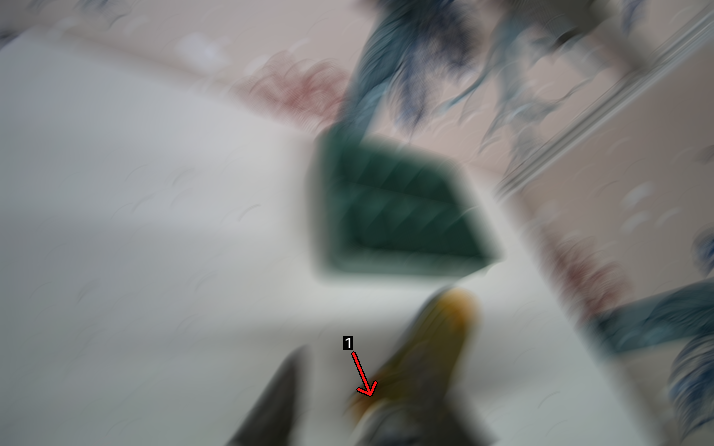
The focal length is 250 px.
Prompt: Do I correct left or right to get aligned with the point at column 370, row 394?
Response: right

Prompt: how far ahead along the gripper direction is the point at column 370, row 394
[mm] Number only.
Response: 115

